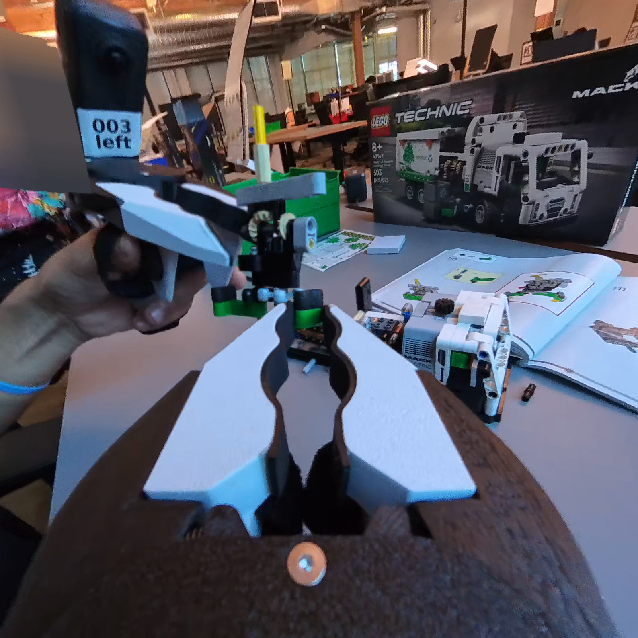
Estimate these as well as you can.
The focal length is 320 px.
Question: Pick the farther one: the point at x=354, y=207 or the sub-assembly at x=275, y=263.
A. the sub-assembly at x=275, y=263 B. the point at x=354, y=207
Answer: B

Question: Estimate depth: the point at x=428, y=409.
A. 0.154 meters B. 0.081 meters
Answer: B

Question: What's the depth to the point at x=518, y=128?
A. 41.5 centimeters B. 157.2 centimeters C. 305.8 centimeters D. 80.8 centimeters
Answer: A

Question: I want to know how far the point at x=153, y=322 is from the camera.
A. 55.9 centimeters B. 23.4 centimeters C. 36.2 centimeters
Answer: B

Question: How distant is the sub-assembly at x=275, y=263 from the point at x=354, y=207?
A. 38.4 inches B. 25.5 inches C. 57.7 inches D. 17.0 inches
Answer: B

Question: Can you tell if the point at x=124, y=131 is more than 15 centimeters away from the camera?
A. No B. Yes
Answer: B

